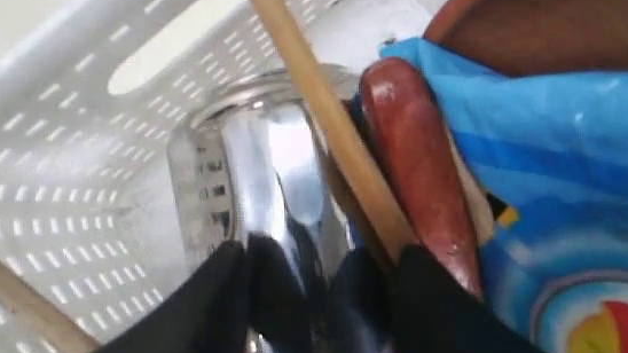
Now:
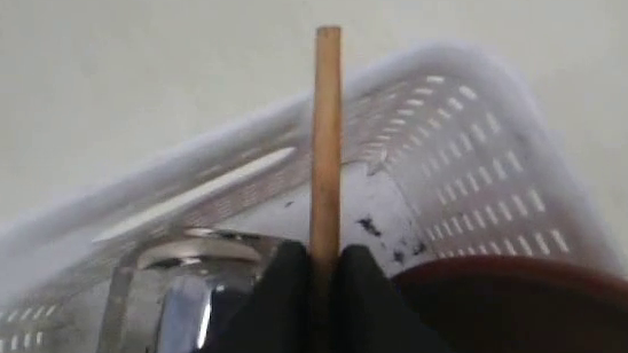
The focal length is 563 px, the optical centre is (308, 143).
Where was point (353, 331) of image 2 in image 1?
on the gripper
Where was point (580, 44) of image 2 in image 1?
out of view
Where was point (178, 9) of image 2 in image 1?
out of view
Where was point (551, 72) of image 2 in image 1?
out of view
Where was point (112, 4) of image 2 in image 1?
out of view
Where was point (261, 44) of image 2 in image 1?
out of view
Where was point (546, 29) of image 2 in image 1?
out of view
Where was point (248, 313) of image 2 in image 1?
on the gripper
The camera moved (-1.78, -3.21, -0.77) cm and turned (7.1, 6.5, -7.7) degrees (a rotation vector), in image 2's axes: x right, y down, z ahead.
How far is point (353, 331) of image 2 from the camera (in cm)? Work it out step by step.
Same point in image 1: it moves with the camera, so can't triangulate
Depth by eye ~ 8.1 cm
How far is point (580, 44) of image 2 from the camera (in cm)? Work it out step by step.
Same point in image 1: out of view, so can't triangulate
Depth by eye ~ 22.6 cm
